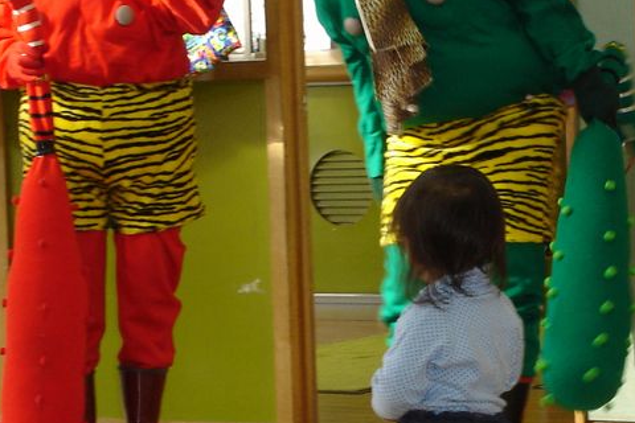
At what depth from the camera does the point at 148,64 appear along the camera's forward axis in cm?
427

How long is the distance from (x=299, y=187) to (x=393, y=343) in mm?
2117

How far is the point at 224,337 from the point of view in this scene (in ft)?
16.3

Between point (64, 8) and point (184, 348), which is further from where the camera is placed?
point (184, 348)

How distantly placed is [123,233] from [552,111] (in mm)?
1050

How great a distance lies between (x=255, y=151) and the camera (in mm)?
4905

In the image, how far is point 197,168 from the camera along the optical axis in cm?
498

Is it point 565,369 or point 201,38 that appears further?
point 201,38

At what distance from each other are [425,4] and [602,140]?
17.7 inches

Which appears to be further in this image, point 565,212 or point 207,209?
point 207,209

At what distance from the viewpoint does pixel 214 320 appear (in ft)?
16.3

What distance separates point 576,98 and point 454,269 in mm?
1299

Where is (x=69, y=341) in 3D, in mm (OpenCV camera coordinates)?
(-530, 280, 4145)

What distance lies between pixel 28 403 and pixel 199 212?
2.12ft

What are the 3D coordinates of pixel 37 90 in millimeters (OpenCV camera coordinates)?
(-607, -263, 4236)

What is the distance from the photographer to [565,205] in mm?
3757

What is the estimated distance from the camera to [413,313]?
2.68 metres

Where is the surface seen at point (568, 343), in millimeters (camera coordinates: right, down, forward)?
(488, 256, 3707)

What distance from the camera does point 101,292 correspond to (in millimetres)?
4408

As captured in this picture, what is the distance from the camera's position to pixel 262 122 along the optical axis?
489 cm

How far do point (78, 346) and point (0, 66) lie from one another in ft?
2.21
